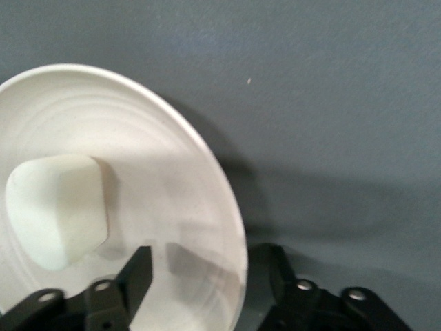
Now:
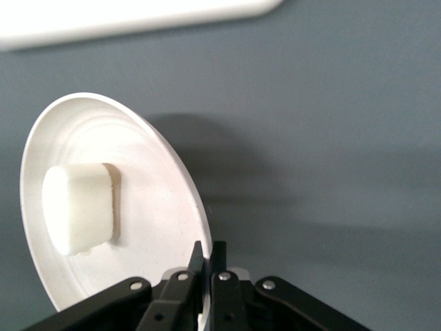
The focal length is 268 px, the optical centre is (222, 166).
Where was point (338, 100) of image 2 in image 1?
out of view
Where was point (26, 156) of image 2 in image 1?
out of view
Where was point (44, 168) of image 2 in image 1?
out of view
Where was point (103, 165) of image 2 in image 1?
moved
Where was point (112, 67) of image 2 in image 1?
out of view
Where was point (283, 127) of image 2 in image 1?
out of view
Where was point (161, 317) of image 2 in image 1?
on the gripper
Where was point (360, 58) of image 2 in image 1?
out of view
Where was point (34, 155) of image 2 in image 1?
out of view
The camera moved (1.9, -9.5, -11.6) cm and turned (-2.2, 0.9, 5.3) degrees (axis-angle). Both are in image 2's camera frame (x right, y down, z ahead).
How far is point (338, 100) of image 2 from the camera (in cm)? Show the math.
Same point in image 1: out of view, so can't triangulate
Estimated depth: about 20.7 cm
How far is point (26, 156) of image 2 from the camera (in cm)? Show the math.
Same point in image 1: out of view, so can't triangulate
Estimated depth: about 20.2 cm
